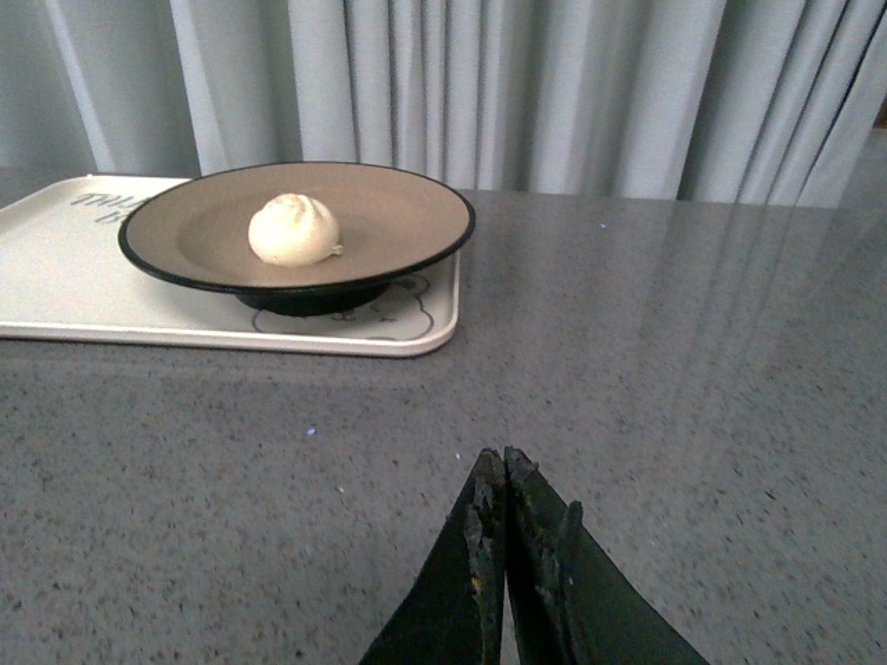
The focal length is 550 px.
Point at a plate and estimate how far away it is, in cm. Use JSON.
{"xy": [404, 208], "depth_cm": 42.1}
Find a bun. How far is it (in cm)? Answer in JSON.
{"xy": [294, 230], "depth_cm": 34.5}
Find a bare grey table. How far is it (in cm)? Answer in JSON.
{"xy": [693, 416], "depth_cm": 28.4}
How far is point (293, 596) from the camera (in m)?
0.193
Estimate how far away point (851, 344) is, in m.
0.350
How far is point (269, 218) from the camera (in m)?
0.349
